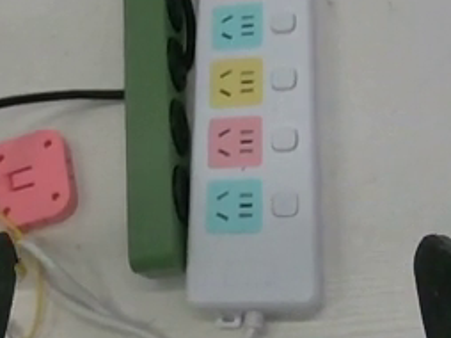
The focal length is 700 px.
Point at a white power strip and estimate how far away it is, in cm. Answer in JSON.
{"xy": [254, 194], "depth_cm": 42.7}
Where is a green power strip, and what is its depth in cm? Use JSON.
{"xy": [153, 11], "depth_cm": 45.6}
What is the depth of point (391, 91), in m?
0.465
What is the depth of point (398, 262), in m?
0.426
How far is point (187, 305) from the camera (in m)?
0.441
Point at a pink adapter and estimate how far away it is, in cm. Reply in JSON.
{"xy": [31, 166], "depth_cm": 47.9}
